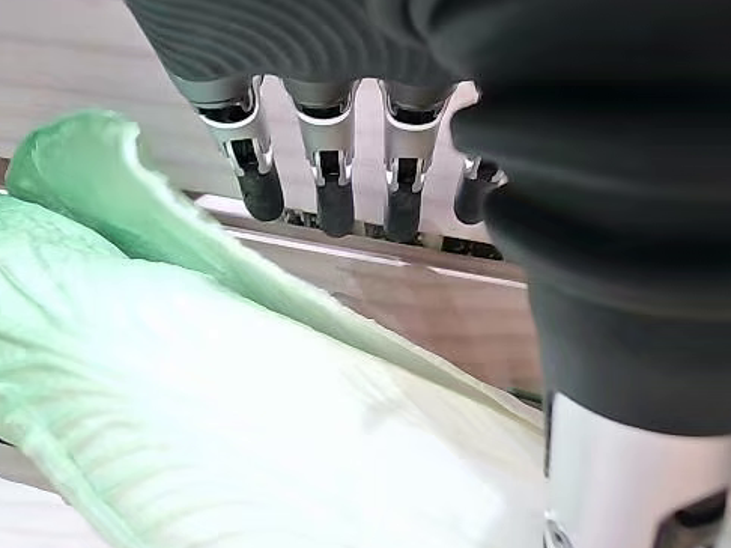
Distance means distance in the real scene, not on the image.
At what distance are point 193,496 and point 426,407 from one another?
0.074m

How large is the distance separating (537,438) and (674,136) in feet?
0.332

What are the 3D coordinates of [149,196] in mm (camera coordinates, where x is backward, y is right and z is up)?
(-194, -86, 30)

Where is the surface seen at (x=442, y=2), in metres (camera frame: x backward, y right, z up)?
(-0.057, 0.009, 0.031)

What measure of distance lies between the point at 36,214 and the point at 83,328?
65 millimetres

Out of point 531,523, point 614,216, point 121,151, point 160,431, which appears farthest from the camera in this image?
point 121,151

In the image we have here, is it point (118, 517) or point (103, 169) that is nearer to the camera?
point (118, 517)

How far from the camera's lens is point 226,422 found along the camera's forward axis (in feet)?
0.477

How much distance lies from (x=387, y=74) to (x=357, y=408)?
100mm

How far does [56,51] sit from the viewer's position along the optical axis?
0.665 ft

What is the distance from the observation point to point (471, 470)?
13.3 centimetres

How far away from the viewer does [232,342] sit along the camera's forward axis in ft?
0.524

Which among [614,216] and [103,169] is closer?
[614,216]

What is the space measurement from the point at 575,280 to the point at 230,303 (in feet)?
0.442

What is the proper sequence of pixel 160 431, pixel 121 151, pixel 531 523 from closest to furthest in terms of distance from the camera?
pixel 531 523 → pixel 160 431 → pixel 121 151

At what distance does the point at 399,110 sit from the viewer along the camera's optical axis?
0.138 m

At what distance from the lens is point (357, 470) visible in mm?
138

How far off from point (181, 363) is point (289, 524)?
65 mm

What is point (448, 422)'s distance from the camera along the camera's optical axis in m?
0.143

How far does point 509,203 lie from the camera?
0.061 m

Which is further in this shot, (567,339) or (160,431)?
(160,431)

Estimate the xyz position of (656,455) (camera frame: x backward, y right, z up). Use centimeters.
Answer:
(-5.9, 3.8, -2.4)

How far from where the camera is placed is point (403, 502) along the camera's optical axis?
13.1 centimetres
